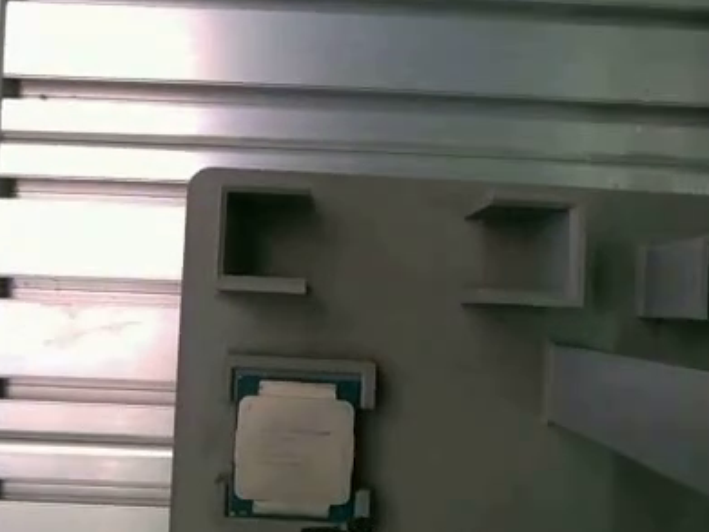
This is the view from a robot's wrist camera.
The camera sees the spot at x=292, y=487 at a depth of 26.4 centimeters.
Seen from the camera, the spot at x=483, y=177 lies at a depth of 29.5 centimeters.
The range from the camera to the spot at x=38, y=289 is 27.8 centimeters.
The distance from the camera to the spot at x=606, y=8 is 30.1 centimeters.
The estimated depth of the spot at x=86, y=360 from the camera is 27.7 centimeters.
